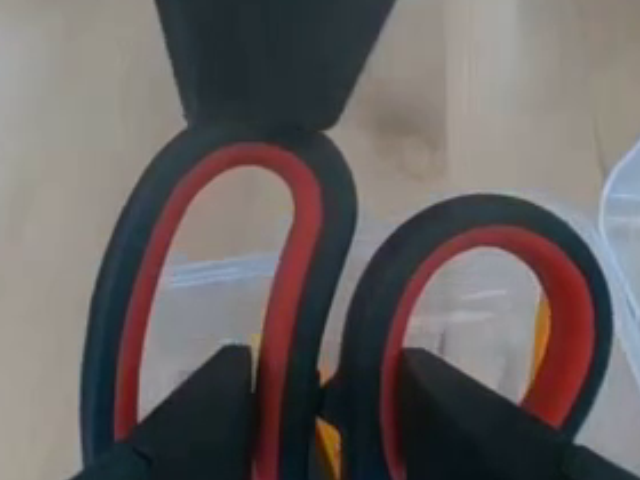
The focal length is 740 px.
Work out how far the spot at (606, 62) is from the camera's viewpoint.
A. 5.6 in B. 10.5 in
B
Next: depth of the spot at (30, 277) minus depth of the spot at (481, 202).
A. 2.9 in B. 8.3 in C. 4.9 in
C
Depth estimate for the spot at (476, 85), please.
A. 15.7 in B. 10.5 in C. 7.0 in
B
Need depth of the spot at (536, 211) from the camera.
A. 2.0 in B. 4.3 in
B
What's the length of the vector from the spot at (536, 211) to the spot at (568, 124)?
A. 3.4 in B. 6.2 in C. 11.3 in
B
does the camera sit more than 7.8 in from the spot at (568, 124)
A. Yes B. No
A
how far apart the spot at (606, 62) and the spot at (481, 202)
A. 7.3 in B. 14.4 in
A
